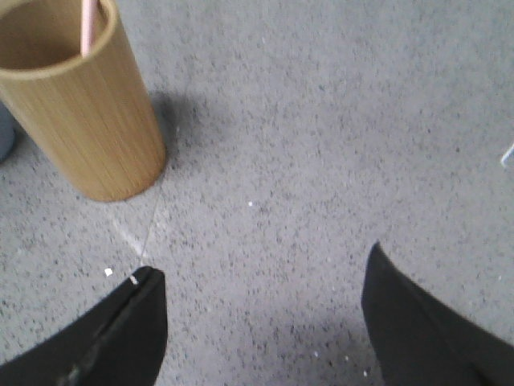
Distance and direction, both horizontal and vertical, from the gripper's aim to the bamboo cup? Left: 0.099 m and up: 0.032 m.
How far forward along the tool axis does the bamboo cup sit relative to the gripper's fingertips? Approximately 0.125 m.
